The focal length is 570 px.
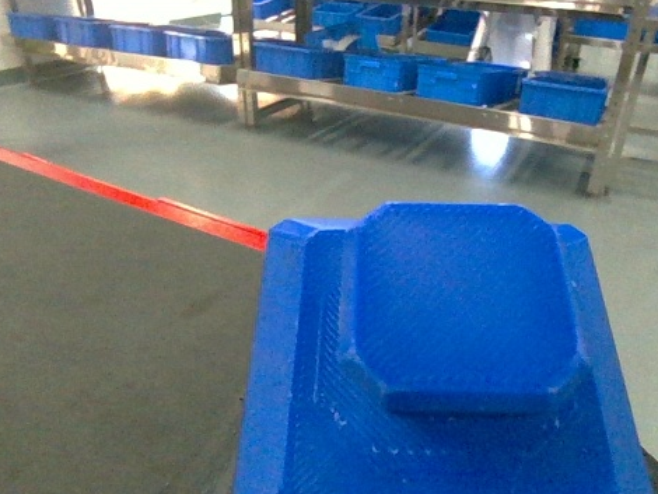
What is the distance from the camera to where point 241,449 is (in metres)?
0.066

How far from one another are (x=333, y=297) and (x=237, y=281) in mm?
458

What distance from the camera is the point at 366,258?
0.066 meters

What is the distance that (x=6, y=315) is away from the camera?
0.472 metres

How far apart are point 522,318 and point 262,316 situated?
0.031 m

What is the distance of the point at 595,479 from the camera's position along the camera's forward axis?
0.059 m

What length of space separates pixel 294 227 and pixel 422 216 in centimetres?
2.4

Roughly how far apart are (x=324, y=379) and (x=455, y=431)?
1.6 centimetres

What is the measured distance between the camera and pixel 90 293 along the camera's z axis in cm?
50.2

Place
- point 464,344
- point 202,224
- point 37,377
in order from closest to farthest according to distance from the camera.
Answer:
1. point 464,344
2. point 37,377
3. point 202,224

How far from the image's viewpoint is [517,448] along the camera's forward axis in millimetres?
60

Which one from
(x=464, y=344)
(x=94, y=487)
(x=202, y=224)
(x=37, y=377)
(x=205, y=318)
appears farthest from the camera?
(x=202, y=224)

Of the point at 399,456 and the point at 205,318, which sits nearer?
the point at 399,456

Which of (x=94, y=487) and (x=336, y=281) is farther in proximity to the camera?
(x=94, y=487)

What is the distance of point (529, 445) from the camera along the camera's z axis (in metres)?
0.060

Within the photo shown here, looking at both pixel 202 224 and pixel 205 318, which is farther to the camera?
pixel 202 224

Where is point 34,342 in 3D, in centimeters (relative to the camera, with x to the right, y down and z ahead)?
(-22.3, 7.3, 44.1)

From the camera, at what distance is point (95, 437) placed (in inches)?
14.08

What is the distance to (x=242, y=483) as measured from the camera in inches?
2.45

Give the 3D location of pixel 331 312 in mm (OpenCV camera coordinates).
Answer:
(0, 8, 69)

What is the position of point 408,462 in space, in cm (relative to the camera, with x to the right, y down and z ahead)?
(0.9, 2.3, 6.0)

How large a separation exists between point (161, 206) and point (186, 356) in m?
0.286
